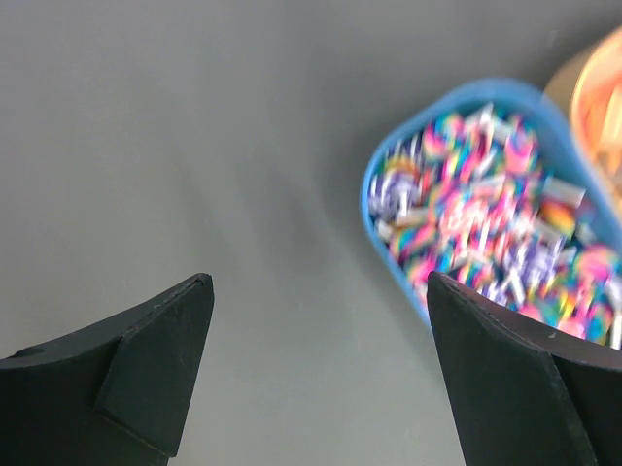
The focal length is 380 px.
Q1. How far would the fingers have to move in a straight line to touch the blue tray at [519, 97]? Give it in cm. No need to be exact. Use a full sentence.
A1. Distance from the claw tips to the blue tray is estimated at 13 cm.

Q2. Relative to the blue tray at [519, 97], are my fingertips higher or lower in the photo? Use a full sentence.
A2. The fingertips are lower in the photo.

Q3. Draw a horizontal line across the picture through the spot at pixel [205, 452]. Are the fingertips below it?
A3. No.

